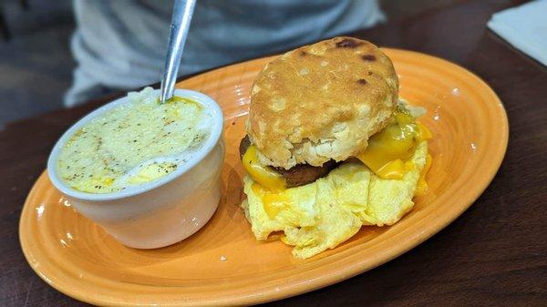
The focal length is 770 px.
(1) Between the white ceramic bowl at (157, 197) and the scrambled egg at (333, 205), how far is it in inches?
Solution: 3.6 in
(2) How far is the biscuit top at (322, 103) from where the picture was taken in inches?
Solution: 15.2 in
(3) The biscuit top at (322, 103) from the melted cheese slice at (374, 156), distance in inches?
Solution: 1.6 in
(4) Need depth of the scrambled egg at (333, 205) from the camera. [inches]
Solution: 15.8 in
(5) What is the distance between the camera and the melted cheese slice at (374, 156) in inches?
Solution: 15.9 in
